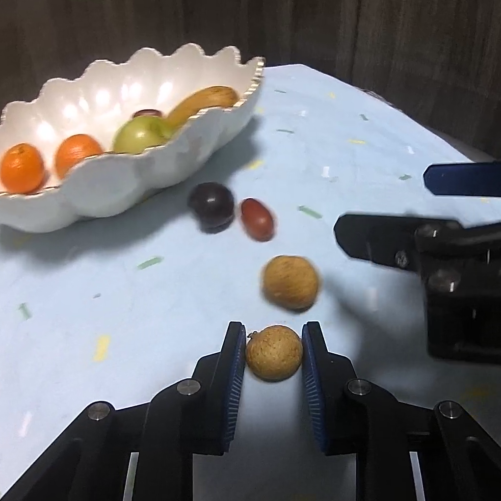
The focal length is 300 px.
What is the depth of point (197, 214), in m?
0.170
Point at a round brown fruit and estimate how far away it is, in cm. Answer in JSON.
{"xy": [275, 349], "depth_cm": 10.9}
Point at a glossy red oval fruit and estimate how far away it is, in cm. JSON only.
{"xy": [256, 218], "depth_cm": 16.8}
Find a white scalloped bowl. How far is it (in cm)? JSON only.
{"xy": [95, 103], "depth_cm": 27.0}
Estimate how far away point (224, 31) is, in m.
0.454
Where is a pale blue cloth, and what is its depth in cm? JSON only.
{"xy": [21, 329], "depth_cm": 12.4}
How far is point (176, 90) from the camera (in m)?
0.282
